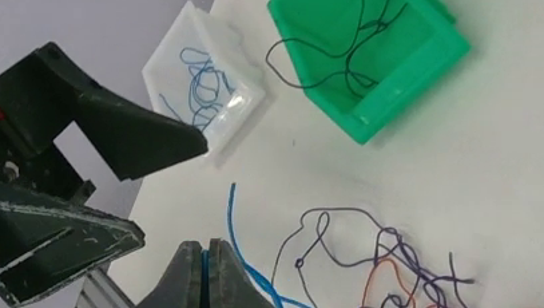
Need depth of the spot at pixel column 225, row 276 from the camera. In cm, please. The depth of the spot at pixel column 225, row 276 is 11.0 centimetres.
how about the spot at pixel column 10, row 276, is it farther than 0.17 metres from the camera Yes.
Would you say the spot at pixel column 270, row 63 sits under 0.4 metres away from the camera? No.
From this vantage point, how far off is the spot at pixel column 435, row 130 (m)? The spot at pixel column 435, row 130 is at a depth of 0.496 metres.
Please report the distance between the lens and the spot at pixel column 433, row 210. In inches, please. The spot at pixel column 433, row 210 is at a depth of 18.6 inches.
